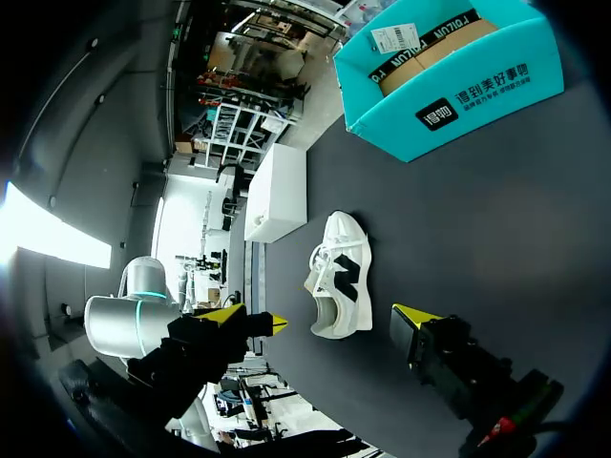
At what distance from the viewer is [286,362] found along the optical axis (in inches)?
29.18

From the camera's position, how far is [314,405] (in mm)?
526

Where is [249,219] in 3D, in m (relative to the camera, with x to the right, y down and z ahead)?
(-0.345, -0.074, 0.942)

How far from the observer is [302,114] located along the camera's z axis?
3005 millimetres

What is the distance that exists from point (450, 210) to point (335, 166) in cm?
38.1

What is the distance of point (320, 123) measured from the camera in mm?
2426

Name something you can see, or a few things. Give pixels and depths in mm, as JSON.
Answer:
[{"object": "white shoe", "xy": [339, 277], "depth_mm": 396}]

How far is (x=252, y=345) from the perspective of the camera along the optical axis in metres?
1.25

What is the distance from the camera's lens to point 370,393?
350 mm

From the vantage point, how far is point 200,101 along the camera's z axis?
229.9 centimetres

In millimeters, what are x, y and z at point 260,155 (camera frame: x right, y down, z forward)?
(-1464, -1963, 4495)

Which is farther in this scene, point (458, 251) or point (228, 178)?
point (228, 178)

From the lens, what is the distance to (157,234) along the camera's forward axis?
3661 millimetres

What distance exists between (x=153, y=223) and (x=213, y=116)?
296.1 centimetres

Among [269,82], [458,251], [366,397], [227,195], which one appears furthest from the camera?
[227,195]

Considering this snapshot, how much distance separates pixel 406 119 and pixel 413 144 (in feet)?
0.23

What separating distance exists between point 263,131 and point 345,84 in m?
4.34

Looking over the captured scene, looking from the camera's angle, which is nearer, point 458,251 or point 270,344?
point 458,251
